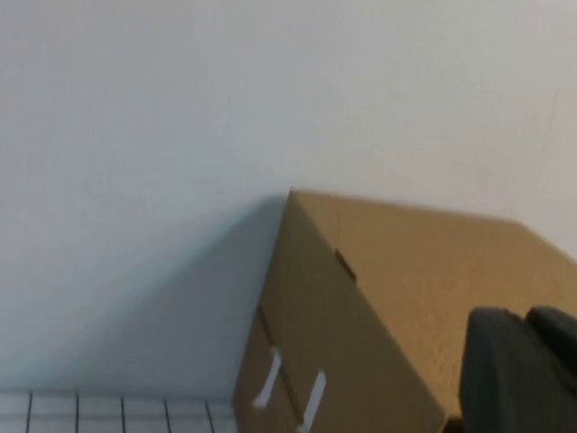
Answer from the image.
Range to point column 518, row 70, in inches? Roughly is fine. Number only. 23
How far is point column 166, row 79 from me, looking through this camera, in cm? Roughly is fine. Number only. 51
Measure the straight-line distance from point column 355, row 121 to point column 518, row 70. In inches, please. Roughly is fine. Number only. 6
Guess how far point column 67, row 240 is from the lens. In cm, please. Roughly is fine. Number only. 54
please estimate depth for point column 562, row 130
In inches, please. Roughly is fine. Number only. 24
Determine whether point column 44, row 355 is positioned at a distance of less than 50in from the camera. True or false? true
